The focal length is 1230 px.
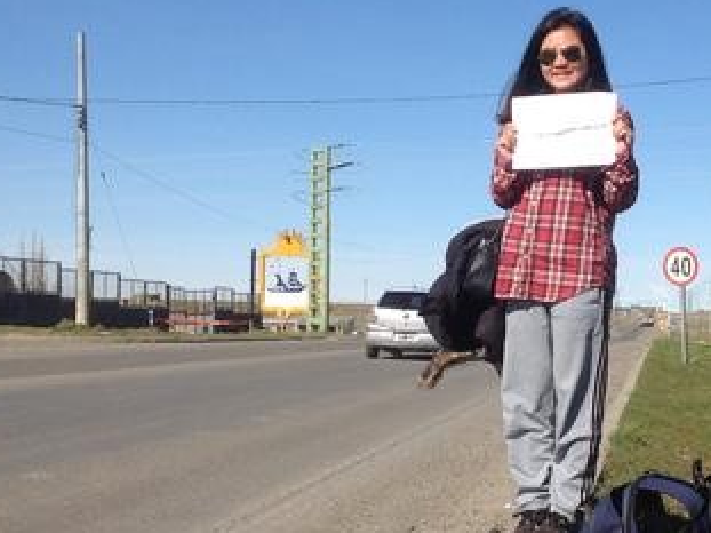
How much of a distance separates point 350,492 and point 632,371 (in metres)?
13.3

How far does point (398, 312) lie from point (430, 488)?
18.7 meters

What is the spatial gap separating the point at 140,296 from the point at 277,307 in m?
7.48

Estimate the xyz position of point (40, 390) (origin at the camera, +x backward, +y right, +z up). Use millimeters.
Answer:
(-14783, -3593, -1433)

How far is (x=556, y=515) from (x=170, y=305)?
61.1 meters

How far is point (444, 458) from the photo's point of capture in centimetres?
903

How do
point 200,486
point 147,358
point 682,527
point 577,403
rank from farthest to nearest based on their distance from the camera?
point 147,358, point 200,486, point 577,403, point 682,527

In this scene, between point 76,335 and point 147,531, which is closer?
point 147,531

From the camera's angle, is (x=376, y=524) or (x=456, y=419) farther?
(x=456, y=419)

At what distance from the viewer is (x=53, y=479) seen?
7.77m

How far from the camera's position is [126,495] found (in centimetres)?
717

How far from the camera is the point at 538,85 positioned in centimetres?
490

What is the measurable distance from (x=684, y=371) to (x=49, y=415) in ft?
42.7

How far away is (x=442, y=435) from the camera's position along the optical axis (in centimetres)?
1067

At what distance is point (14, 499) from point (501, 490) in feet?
8.95

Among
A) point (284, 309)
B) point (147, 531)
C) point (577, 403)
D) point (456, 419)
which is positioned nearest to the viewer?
point (577, 403)

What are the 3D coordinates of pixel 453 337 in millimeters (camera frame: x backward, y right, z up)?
(-4895, 391, -283)

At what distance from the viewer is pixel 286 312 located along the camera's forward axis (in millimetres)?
64817

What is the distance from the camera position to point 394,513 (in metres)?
6.62

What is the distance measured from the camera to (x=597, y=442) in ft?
15.0

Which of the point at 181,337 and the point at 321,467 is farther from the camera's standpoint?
the point at 181,337

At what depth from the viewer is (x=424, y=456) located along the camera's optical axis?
918 cm

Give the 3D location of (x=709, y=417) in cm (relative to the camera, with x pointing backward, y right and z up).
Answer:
(-1143, 337, -144)
